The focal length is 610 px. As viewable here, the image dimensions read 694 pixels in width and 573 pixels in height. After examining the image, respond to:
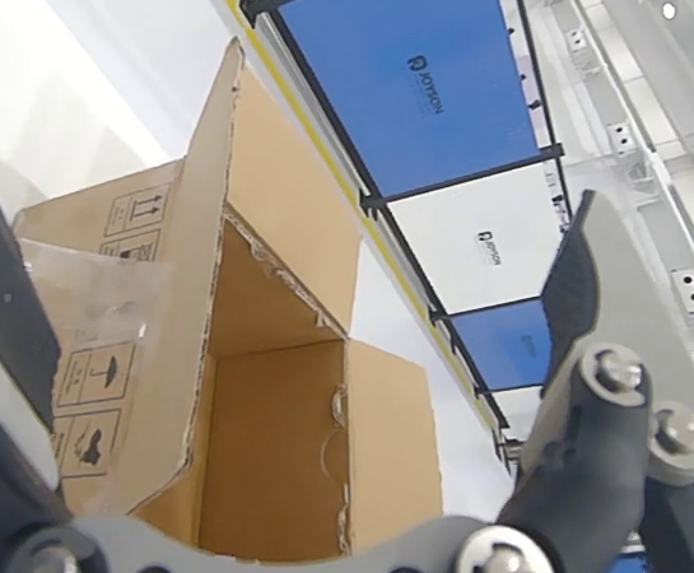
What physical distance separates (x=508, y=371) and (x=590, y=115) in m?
2.618

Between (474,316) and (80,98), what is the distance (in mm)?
4415

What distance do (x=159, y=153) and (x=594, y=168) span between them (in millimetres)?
6006

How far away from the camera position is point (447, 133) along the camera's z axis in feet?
11.099

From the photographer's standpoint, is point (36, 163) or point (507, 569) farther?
point (36, 163)

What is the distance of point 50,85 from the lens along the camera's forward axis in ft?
1.683

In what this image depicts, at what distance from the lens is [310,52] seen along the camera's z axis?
286.9 centimetres

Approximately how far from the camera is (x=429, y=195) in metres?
3.791

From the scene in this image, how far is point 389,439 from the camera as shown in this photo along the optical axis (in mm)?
633

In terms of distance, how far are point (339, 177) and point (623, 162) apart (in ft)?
12.610

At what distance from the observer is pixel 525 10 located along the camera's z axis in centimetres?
279.0

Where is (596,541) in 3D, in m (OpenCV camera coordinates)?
(0.027, 0.028, 0.075)

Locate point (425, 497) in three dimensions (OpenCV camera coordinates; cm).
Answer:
(7.4, 19.9, 63.8)

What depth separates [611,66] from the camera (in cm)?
610.9

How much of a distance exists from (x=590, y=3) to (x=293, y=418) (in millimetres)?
7051

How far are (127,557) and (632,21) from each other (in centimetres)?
769.9

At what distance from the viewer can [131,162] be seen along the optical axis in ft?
2.020

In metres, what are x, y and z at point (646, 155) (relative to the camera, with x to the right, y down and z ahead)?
(2.889, -1.265, 6.070)

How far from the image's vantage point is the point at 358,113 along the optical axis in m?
3.229
